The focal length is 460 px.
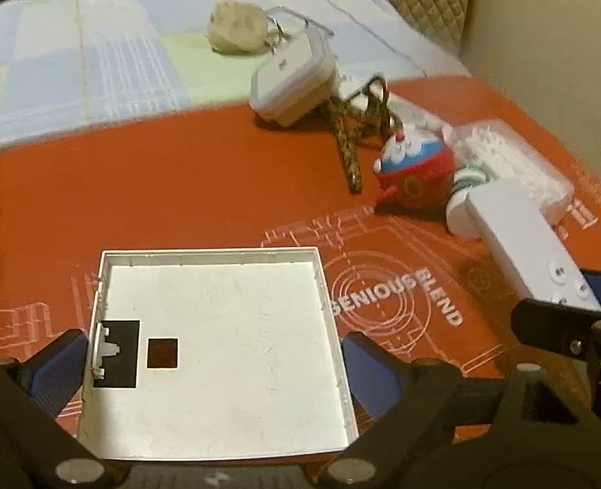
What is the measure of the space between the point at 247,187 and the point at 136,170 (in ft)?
0.226

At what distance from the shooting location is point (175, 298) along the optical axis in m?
0.166

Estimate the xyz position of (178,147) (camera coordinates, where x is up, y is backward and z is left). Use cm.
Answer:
(6.3, -28.8, 7.8)

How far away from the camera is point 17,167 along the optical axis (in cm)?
25.4

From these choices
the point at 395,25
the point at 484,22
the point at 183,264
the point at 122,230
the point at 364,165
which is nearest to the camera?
the point at 183,264

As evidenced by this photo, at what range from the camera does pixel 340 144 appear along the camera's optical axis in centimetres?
29.9

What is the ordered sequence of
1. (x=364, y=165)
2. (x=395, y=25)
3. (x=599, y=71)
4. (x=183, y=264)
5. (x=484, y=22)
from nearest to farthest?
(x=183, y=264)
(x=364, y=165)
(x=395, y=25)
(x=599, y=71)
(x=484, y=22)

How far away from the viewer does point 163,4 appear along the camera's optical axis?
455mm

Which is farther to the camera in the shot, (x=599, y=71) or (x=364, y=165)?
(x=599, y=71)

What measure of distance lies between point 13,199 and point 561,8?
3.098ft

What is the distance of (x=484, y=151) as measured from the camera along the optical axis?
29.2cm

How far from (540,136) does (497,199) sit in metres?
0.231

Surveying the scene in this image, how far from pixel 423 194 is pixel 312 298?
114mm

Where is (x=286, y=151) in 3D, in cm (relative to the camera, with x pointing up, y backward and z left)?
(6.1, -30.1, 0.9)

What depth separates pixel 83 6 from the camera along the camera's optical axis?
0.438 m

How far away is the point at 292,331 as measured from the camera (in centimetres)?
16.4

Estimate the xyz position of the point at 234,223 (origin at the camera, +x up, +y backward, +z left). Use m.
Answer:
(0.012, -0.250, 0.036)

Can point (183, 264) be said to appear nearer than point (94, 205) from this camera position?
Yes

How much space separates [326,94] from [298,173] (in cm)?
5.9

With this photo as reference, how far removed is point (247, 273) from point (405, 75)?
11.85 inches

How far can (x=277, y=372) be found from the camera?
0.152 m

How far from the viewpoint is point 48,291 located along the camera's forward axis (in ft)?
0.653

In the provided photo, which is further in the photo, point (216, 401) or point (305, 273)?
point (305, 273)
